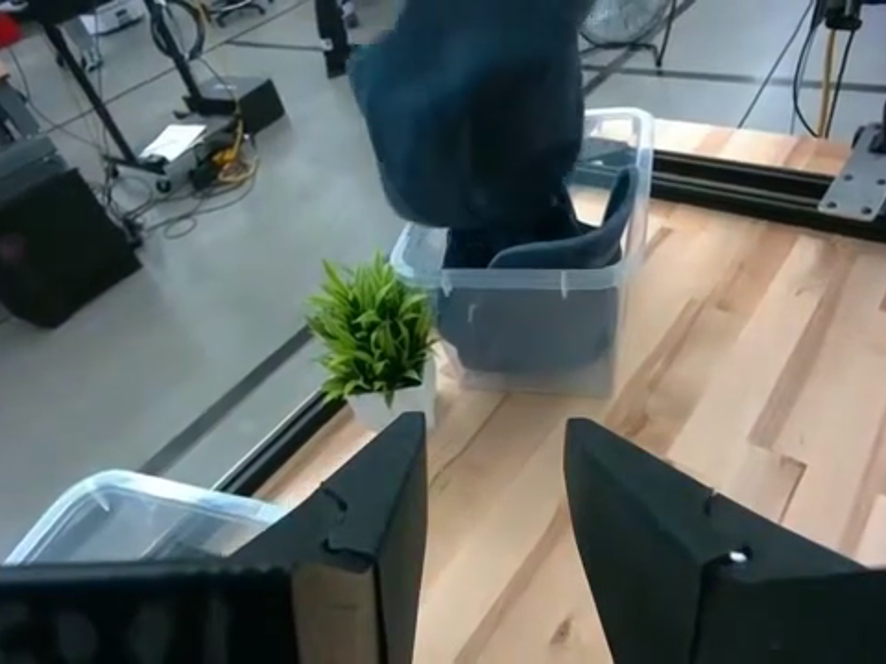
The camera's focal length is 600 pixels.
* **wrist frame vert delta from the tool axis to the hanging hat at (471, 102):** Up: 0.067m
